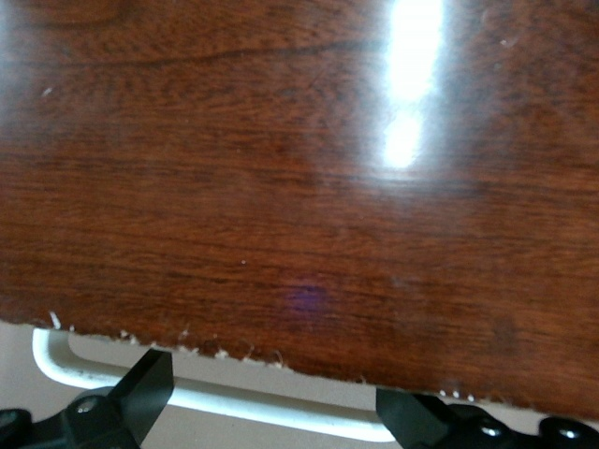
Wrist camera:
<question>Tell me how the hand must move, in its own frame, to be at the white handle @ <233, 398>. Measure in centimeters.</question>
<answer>Left 1.8cm; down 0.7cm; back 1.6cm.</answer>
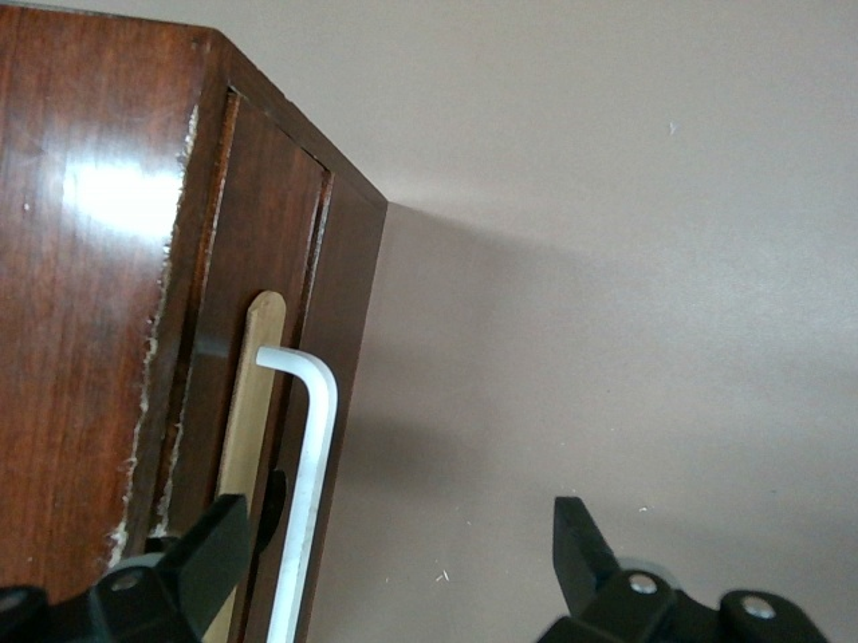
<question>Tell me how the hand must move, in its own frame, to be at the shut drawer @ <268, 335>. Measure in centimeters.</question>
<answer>Left 5.3cm; up 5.6cm; forward 4.1cm.</answer>
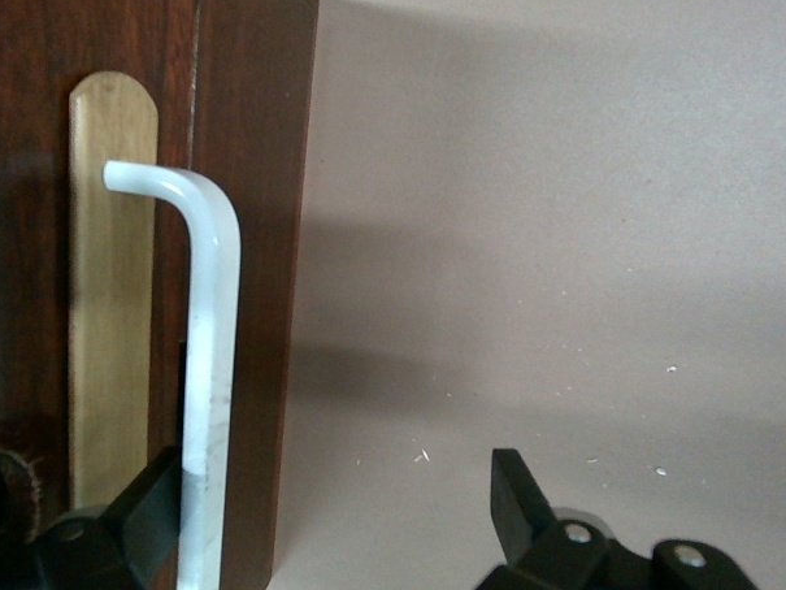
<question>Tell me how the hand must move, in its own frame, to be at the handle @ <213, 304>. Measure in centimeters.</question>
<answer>Left 2.8cm; up 6.1cm; back 3.7cm.</answer>
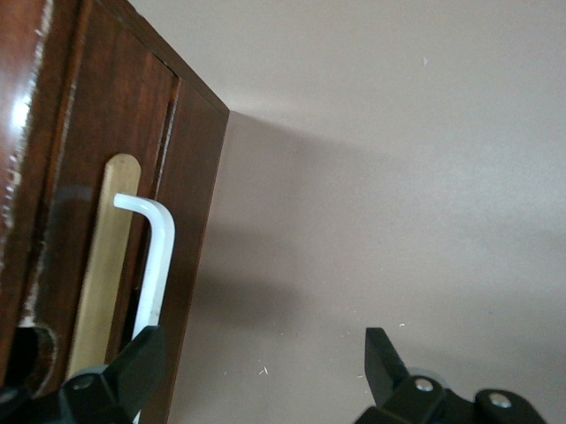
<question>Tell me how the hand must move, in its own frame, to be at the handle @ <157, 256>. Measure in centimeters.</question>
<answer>Left 5.5cm; up 4.1cm; forward 1.3cm.</answer>
